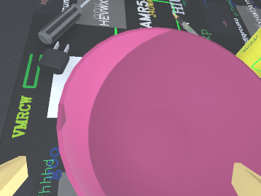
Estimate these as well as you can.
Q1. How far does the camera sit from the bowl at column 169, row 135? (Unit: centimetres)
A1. 22.0 cm

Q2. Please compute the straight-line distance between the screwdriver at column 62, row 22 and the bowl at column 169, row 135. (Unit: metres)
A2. 0.200 m

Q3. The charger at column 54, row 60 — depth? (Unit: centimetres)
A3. 23.2 cm

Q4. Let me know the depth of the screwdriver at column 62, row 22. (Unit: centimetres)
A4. 26.3 cm

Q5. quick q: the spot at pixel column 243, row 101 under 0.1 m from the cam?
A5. No

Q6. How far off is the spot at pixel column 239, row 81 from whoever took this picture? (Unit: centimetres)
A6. 20.1 cm

